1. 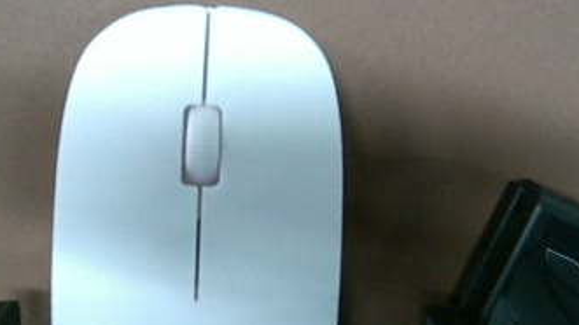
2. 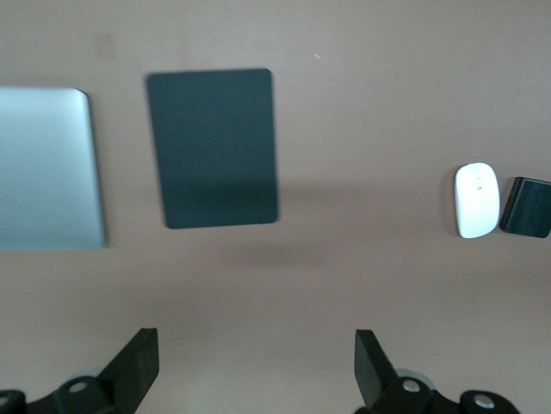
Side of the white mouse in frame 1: left.
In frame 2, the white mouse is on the right.
